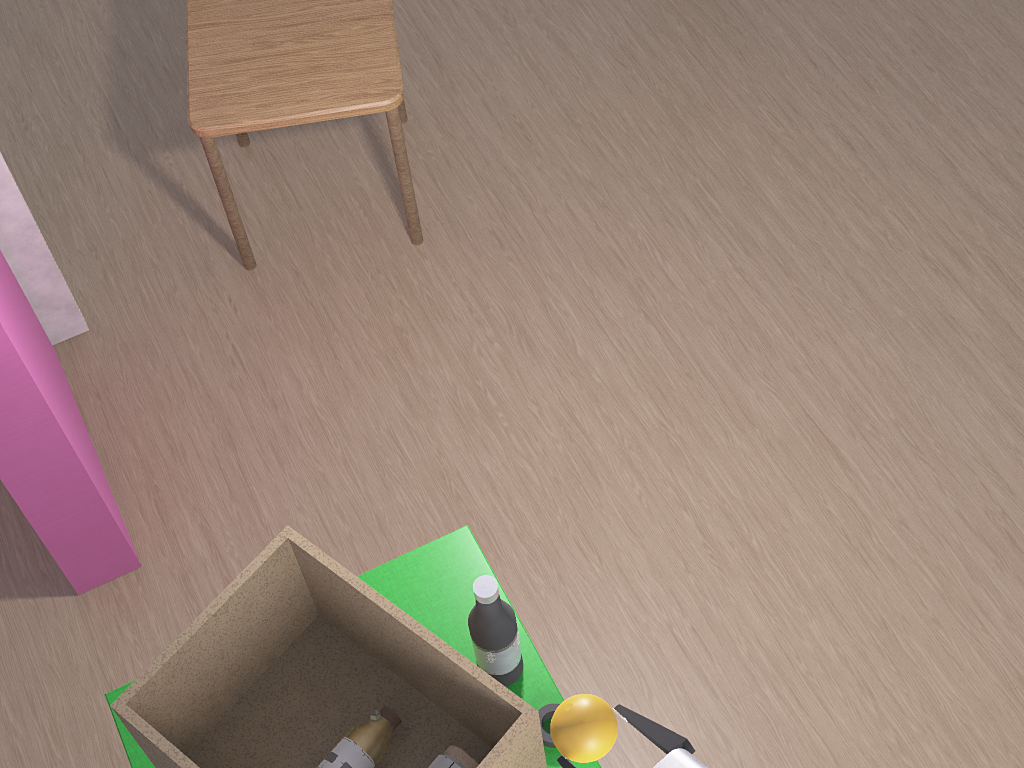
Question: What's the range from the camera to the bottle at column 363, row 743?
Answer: 1.94 m

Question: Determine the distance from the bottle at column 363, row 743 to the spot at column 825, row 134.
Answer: 2.16 m

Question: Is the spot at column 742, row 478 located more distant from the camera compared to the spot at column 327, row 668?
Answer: yes

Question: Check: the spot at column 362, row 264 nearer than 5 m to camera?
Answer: yes

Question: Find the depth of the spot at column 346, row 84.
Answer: 3.16 m

